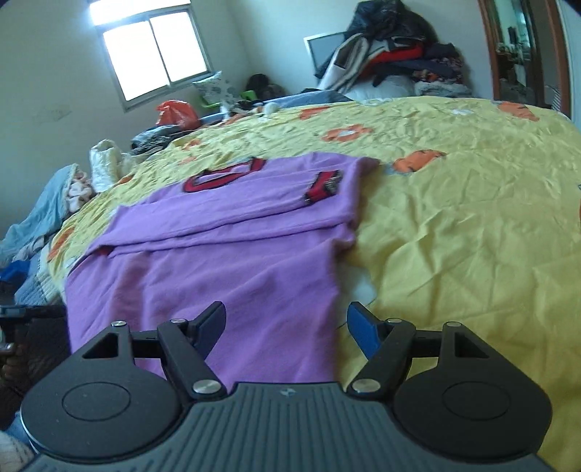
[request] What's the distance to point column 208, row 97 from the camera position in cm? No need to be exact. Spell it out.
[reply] Two hundred thirty-nine centimetres
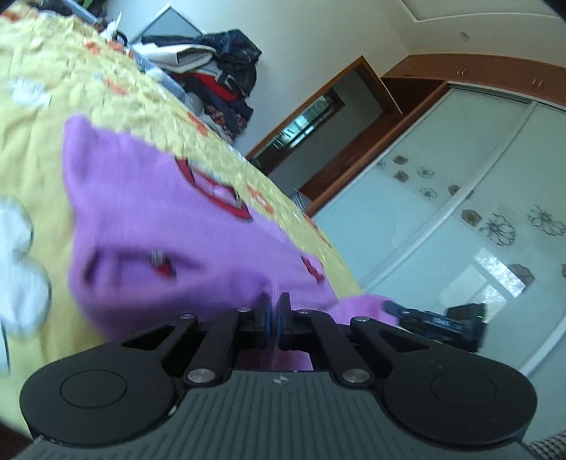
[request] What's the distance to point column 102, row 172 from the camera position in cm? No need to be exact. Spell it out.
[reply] Nineteen centimetres
